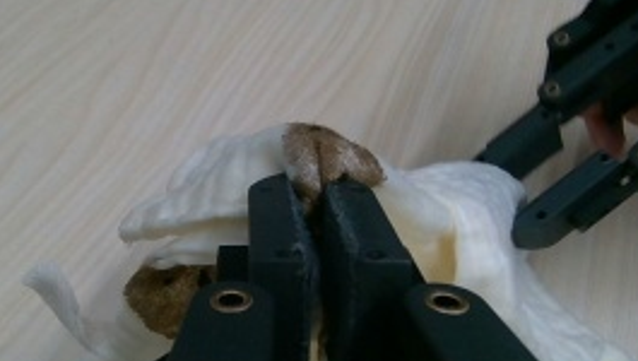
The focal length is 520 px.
closest between pixel (631,152) and pixel (71,181) ... pixel (631,152)
closest between pixel (458,58) and pixel (566,63) ... pixel (566,63)
closest between pixel (131,20) and pixel (598,128) ... pixel (598,128)
pixel (449,56) depth ... 0.332 metres
3D distance between pixel (598,128) and pixel (131,20) ... 0.262 metres
